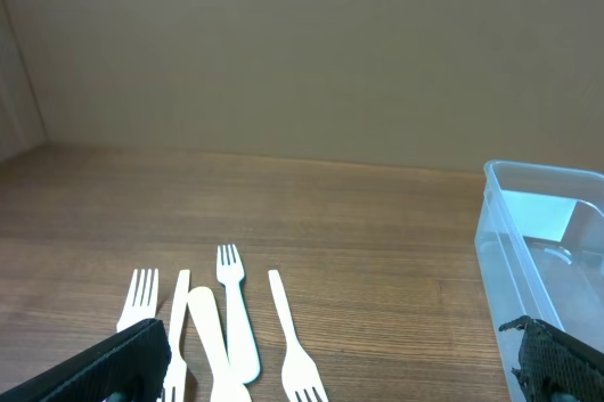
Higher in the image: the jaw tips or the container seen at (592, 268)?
The container seen at (592, 268)
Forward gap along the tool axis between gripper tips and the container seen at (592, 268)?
Around 0.266 m
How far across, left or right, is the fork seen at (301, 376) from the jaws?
0.032 m to the left
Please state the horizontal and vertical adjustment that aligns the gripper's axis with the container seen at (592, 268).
0.274 m to the right; 0.170 m down
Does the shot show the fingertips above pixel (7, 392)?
Yes
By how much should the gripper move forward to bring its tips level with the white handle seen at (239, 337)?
Around 0.146 m
